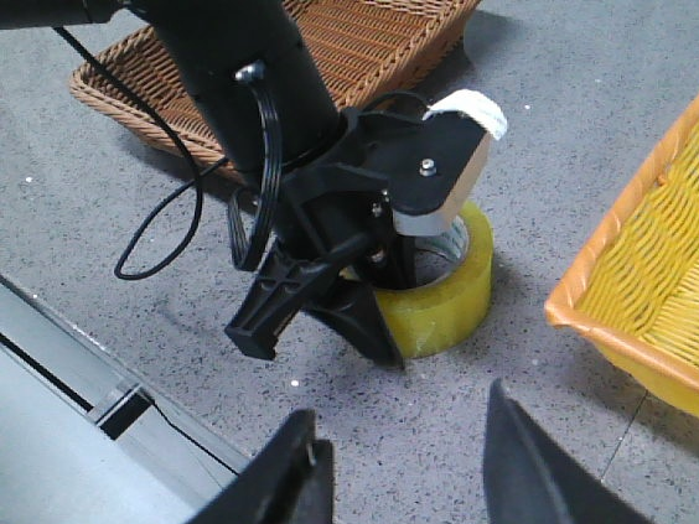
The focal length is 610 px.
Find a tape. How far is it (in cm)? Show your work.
Location: (434, 316)
Endpoints: (395, 339), (493, 244)
Size in pixels = √((493 − 395)² + (339 − 244)²) = 136 px
True size ≈ 8.2 cm
Depth = focal length × true size ÷ size in pixels = 610 × 8.2 ÷ 136 = 36.8 cm
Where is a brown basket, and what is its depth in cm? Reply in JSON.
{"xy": [373, 48], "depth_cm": 59.6}
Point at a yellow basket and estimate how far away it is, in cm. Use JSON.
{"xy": [678, 288], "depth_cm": 37.5}
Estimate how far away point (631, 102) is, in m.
0.523
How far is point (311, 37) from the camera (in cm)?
62.4
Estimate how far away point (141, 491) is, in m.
1.244
